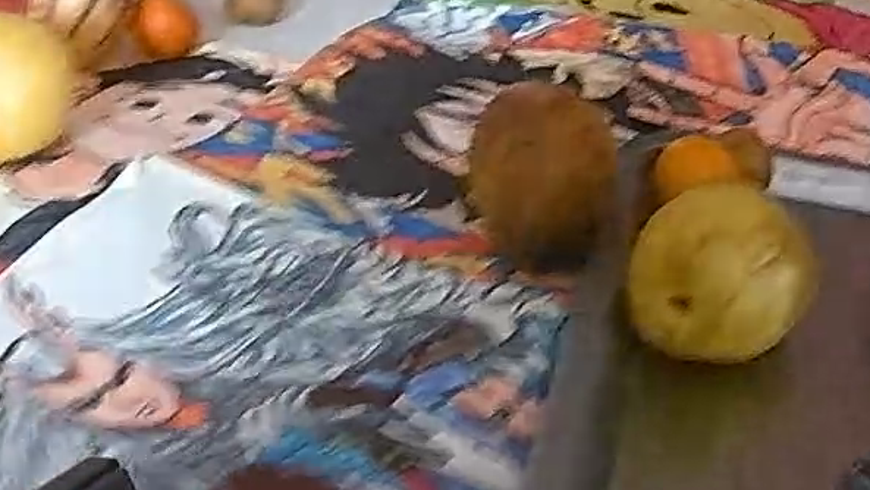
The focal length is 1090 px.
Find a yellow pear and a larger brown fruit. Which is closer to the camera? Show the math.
Yellow pear: pixel (719, 275), depth ~ 29.3 cm
Larger brown fruit: pixel (543, 169), depth ~ 35.0 cm
Comparison: 29.3 < 35.0
Closer to the camera: yellow pear
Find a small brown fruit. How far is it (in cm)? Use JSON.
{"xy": [751, 150], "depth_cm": 41.8}
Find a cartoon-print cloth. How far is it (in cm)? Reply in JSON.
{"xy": [213, 363], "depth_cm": 28.4}
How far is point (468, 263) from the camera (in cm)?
35.1
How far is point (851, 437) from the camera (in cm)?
29.4
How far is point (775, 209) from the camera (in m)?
0.308
